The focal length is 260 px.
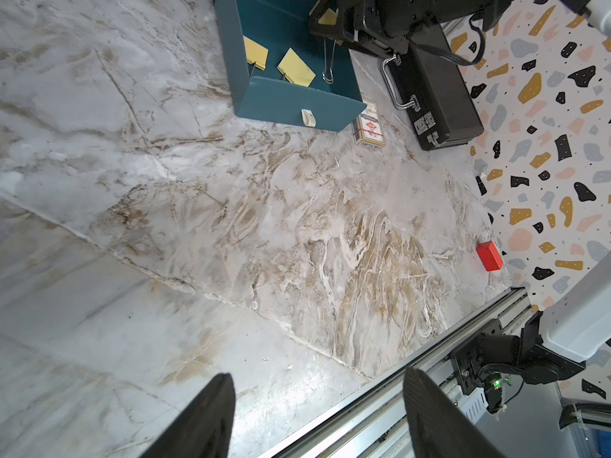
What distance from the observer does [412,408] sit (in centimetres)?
8.1

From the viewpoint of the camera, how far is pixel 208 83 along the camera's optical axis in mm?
337

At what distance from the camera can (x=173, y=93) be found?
12.14 inches

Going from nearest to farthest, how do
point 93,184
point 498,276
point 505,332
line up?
point 93,184 < point 505,332 < point 498,276

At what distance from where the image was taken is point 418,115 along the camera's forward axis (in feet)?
1.803

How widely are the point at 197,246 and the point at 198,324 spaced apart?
74 millimetres

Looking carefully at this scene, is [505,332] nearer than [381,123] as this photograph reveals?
No

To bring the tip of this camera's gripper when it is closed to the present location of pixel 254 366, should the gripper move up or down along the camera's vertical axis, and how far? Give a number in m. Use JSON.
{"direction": "down", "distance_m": 0.083}

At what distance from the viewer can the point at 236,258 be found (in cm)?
29.3

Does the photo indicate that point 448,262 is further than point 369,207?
Yes

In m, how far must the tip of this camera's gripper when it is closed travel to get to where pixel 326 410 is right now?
0.254

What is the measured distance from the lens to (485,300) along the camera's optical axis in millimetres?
545

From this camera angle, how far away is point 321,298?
0.334 m

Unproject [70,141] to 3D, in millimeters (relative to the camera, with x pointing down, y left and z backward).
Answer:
(-73, 211, -247)

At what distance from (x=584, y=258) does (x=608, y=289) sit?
41.7 centimetres

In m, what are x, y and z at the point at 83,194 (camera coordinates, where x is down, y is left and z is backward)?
(-0.028, 0.196, -0.240)

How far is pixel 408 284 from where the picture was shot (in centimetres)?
42.8

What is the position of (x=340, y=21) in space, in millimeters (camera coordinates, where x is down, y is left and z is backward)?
(-216, -40, -291)

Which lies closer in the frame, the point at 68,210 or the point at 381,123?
the point at 68,210

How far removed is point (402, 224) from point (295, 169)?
0.224 meters

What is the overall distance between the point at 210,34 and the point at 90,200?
25.8 centimetres

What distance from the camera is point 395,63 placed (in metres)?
0.563

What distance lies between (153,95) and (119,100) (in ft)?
0.110

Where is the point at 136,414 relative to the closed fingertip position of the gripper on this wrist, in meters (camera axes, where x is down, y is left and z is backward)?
(0.091, 0.145, -0.123)

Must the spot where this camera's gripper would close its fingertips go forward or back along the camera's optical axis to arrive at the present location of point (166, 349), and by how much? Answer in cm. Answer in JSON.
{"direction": "forward", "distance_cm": 14.5}

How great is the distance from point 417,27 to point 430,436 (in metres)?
0.336

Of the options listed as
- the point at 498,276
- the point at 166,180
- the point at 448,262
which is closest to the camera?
the point at 166,180
